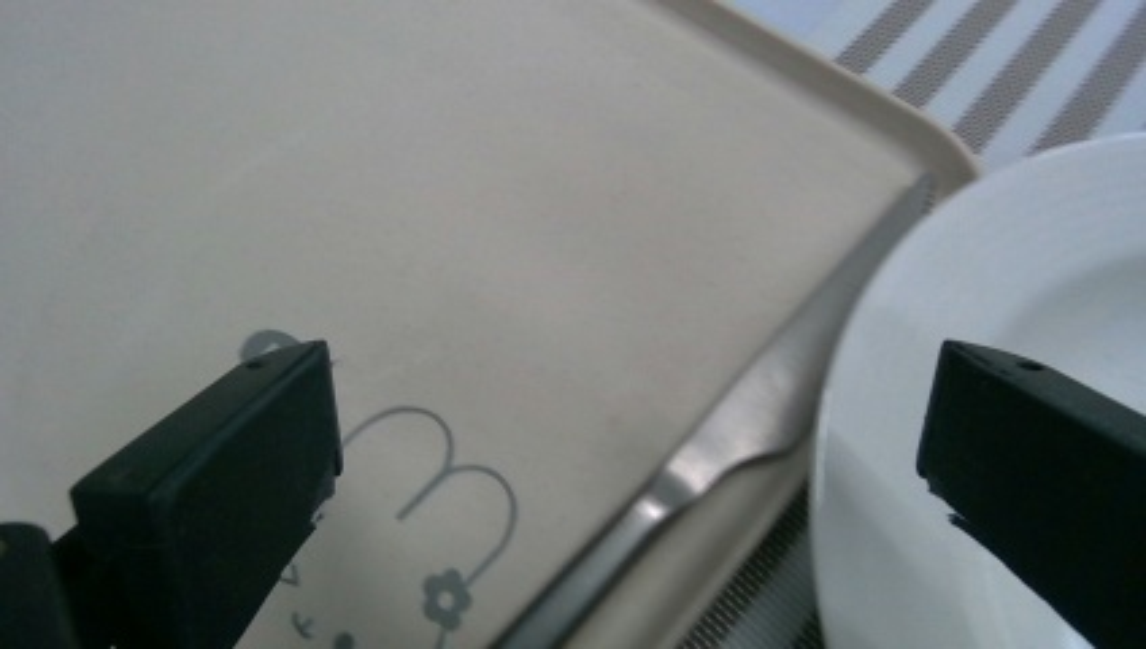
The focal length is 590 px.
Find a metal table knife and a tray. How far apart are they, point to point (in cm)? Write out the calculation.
Metal table knife: at (752, 425), depth ≈ 14.6 cm
Tray: at (528, 196), depth ≈ 17.7 cm
Difference in the image plane ≈ 8.7 cm
Depth difference = 17.7 - 14.6 = 3.1 cm
Straight-line distance = √(difference in the image plane² + depth difference²) = √(8.7² + 3.1²) = 9.2 cm
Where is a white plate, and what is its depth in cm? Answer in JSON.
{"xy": [1017, 277], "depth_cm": 13.2}
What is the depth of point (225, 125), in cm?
19.1
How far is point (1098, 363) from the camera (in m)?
0.14
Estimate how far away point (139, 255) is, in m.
0.17
